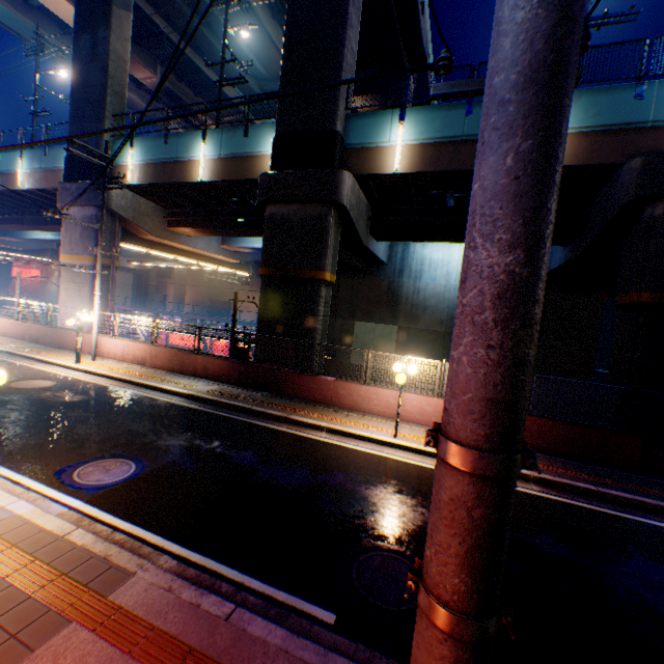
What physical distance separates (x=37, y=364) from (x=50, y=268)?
43372mm

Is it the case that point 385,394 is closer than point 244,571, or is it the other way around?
point 244,571

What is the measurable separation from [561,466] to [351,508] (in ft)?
21.0

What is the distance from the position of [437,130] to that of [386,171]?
7.72 feet

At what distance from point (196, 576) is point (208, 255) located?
26.7m

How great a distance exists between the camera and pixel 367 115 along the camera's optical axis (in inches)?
544

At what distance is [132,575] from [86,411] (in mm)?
7468

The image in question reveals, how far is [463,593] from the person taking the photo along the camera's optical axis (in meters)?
0.85

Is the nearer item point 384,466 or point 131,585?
point 131,585

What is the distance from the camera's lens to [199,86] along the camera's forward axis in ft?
111

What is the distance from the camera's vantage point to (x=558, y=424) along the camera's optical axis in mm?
9695

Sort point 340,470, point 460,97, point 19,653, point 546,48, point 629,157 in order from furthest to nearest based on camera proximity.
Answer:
point 629,157 → point 340,470 → point 19,653 → point 460,97 → point 546,48

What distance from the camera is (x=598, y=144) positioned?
36.6 feet

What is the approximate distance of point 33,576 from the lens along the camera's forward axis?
3.93 metres

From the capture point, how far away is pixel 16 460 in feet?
22.2

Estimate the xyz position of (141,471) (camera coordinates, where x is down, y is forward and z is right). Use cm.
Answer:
(288, 685, -393)

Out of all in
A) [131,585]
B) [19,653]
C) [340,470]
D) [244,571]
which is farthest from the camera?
[340,470]

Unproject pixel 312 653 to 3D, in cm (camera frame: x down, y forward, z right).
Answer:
(328, 339, -20)

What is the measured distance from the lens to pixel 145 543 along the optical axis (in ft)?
16.1

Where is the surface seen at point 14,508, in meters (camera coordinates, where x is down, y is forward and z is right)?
(2.68, 5.04, -4.82)

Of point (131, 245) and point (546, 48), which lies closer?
point (546, 48)

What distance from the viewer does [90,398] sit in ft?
35.8

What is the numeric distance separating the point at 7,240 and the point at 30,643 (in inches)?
2112
